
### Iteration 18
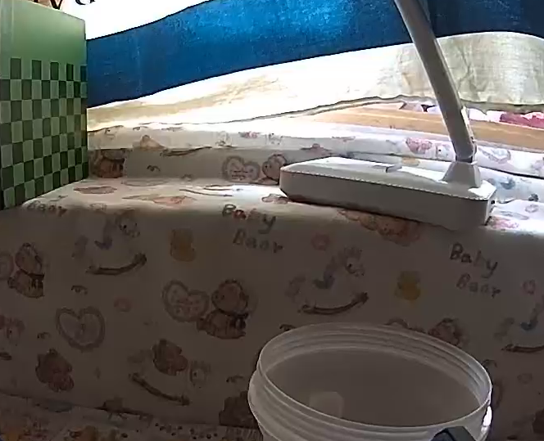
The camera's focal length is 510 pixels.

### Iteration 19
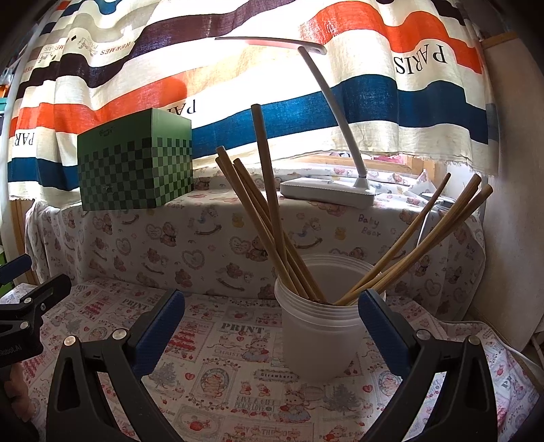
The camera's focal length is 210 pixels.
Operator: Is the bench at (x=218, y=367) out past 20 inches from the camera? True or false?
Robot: false
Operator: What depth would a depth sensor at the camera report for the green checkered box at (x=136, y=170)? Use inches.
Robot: Approximately 9 inches.
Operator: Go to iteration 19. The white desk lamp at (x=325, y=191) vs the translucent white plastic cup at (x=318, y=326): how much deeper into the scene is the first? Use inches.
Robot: 5 inches behind.
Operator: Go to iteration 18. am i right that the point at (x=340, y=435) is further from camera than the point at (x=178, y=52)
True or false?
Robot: false
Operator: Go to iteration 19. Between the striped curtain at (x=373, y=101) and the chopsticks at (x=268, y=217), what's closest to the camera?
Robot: The chopsticks, I think.
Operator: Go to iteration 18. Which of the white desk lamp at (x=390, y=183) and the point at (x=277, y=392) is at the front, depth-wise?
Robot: The point at (x=277, y=392) is the nearer one.
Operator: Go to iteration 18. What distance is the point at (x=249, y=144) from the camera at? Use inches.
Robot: 15 inches or so.
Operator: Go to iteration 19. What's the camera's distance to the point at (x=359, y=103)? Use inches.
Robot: Depth: 9 inches.
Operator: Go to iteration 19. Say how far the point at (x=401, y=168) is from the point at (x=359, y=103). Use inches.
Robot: 9 inches or so.
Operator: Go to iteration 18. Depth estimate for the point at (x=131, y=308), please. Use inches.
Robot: Somewhere near 12 inches.
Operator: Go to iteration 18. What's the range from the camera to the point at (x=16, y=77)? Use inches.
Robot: It's about 11 inches away.
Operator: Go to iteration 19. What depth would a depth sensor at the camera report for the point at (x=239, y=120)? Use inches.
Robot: Close to 13 inches.
